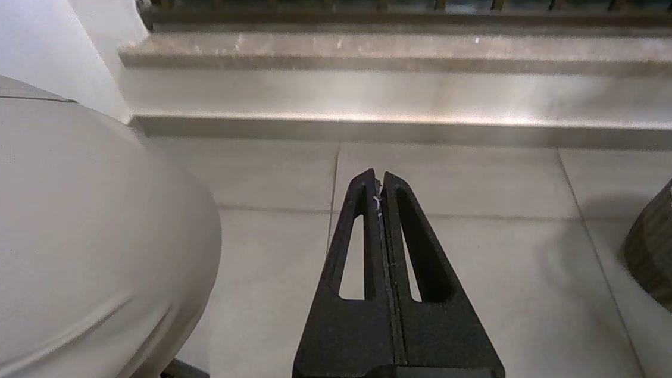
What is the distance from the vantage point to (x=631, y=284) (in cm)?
77.8

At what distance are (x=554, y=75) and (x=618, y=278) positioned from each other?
0.471m

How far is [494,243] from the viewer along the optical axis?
2.821ft

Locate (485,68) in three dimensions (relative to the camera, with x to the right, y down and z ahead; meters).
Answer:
(0.332, -0.269, 0.861)

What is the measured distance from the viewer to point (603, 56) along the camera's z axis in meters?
0.829

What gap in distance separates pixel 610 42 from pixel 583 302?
0.575 meters

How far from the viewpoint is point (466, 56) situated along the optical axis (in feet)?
2.782

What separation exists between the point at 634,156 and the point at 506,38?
485 mm

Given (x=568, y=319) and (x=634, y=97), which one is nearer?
(x=568, y=319)

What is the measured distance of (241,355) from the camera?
2.413ft

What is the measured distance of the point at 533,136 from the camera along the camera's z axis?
1.007 meters

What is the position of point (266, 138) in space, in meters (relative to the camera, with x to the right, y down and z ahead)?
(-0.194, -0.141, 1.099)

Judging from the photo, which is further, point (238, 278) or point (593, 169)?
point (593, 169)

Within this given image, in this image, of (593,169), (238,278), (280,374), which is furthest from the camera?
(593,169)

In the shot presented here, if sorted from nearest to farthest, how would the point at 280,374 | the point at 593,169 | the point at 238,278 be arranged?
1. the point at 280,374
2. the point at 238,278
3. the point at 593,169

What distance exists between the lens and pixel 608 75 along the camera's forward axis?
84.7 centimetres

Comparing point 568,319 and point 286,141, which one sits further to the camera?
point 286,141

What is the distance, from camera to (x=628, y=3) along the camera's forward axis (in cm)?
84.7

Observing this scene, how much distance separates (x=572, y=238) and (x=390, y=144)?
0.495 m

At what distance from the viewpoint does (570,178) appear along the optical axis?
0.963 metres

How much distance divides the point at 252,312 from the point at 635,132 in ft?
3.382

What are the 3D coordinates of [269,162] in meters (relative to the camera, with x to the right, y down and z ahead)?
(-0.177, -0.073, 1.049)

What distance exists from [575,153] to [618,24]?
0.317 meters
